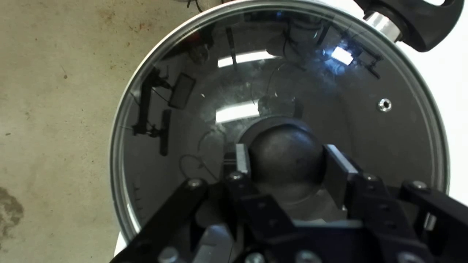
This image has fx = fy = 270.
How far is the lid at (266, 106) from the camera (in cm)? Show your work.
True span ~ 25.4 cm
Edges: (113, 130), (423, 83)
Span in pixels = sqrt((423 - 113)**2 + (130 - 83)**2) = 314 px
Depth = focal length * true span / span in pixels = 270 * 25.4 / 314 = 21.8 cm
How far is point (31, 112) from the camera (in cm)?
107.0
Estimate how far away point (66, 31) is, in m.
1.067
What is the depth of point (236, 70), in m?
0.238
